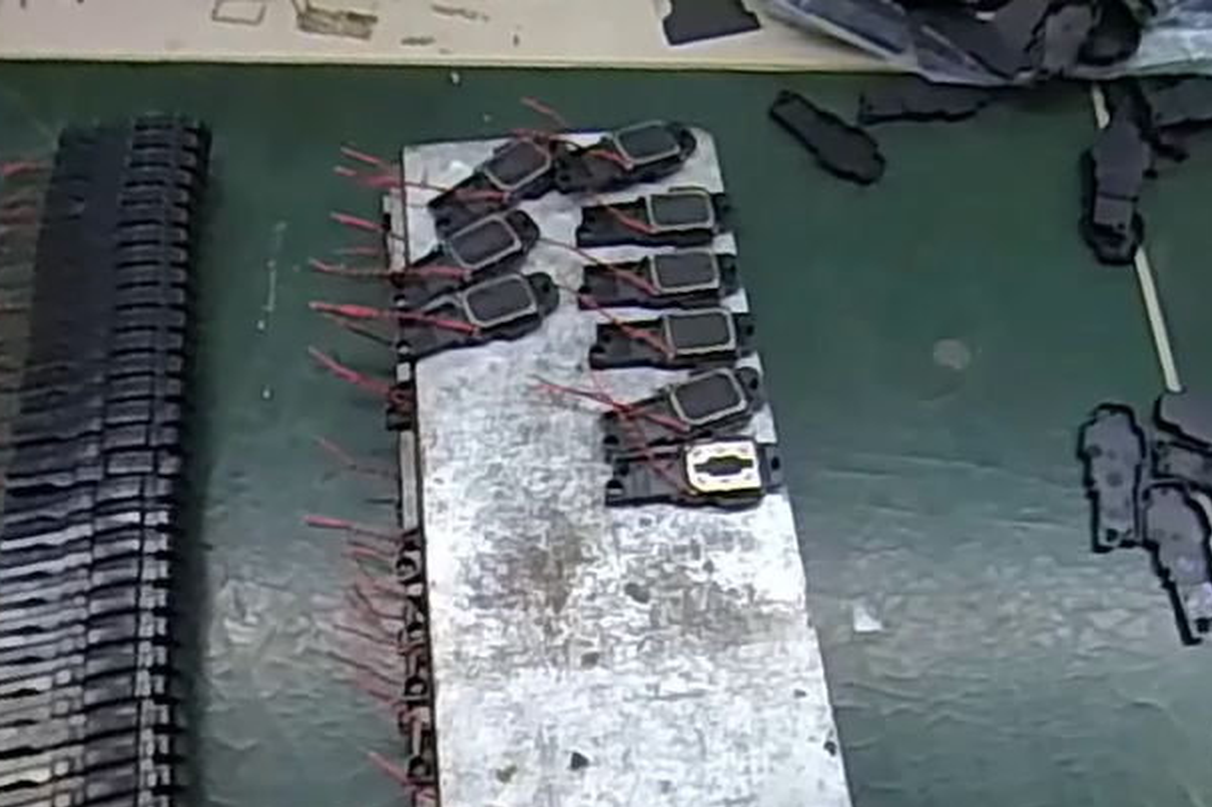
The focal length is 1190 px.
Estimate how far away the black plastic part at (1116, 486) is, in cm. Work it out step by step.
Edge pixels: (1104, 403), (1127, 547)
Physical size ≈ 3.7 cm
Apparent size = sqrt((1127 - 1104)^2 + (547 - 403)^2) = 146 px
Depth = focal length * physical size / apparent size = 1190 * 3.7 / 146 = 30.2 cm
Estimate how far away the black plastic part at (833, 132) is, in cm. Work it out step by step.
Edge pixels: (768, 107), (885, 171)
Physical size ≈ 3.9 cm
Apparent size = sqrt((885 - 768)^2 + (171 - 107)^2) = 133 px
Depth = focal length * physical size / apparent size = 1190 * 3.9 / 133 = 34.9 cm
